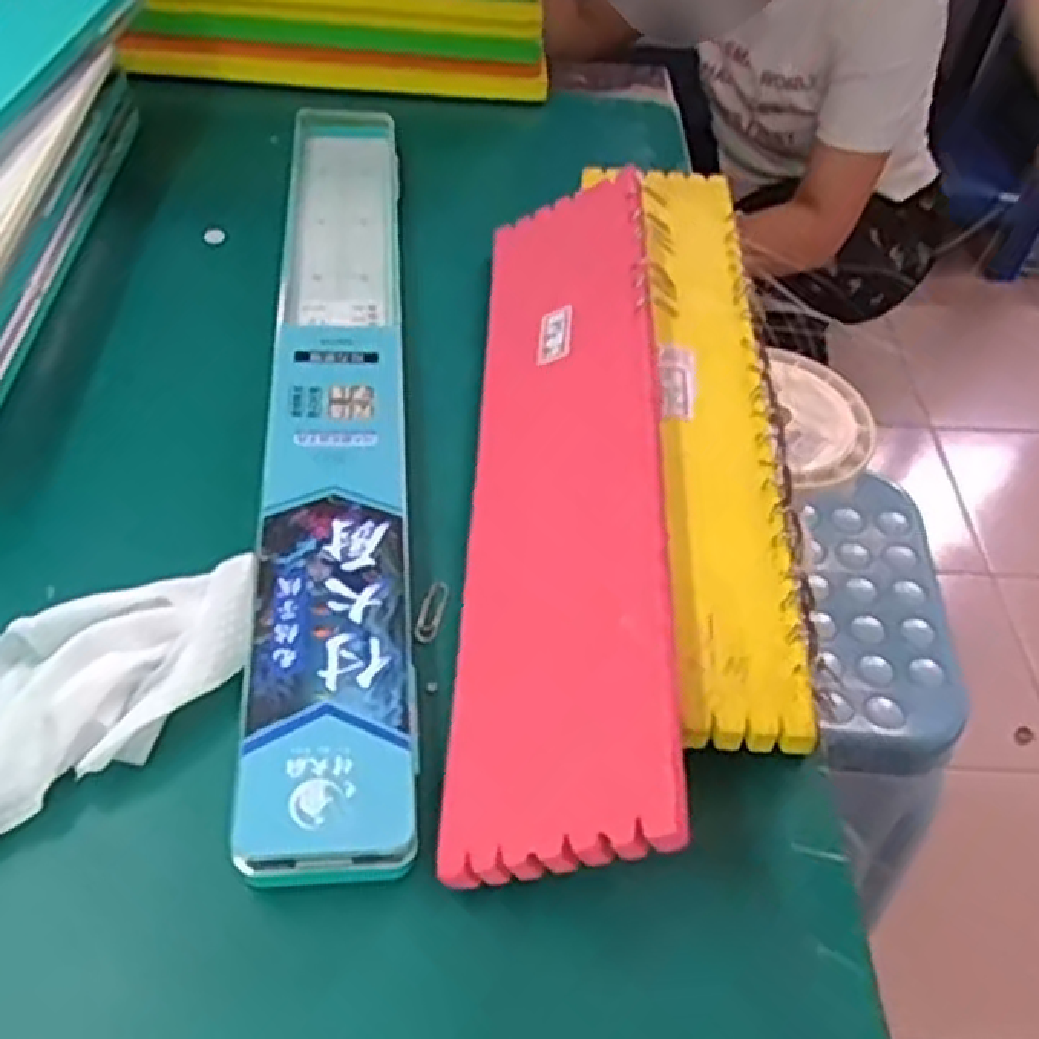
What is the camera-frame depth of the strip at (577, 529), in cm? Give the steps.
Edge pixels: (563, 199), (563, 872)
True size across the line of sight ≈ 27.2 cm
Size in pixels = 872 − 199 = 673 px
Focal length ≈ 1030 px
Depth = focal length × true size / size in pixels = 1030 × 27.2 / 673 = 41.6 cm
